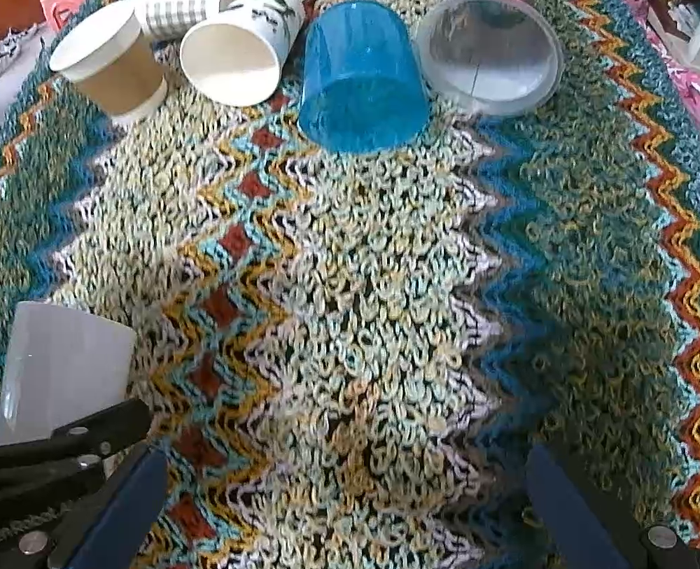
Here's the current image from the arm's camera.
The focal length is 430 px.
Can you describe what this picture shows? Several cups of different colours and materials sit on a multicoloured woven cloth with zigzag patterns, with parts of a black and blue gripper at the bottom edge.
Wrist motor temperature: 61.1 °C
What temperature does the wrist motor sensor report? 61.1 °C
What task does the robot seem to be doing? Picking up or sorting cups
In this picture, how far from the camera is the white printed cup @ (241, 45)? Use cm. 24.7 cm
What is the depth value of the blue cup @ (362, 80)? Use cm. 20.4 cm
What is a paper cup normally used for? Holding drinks
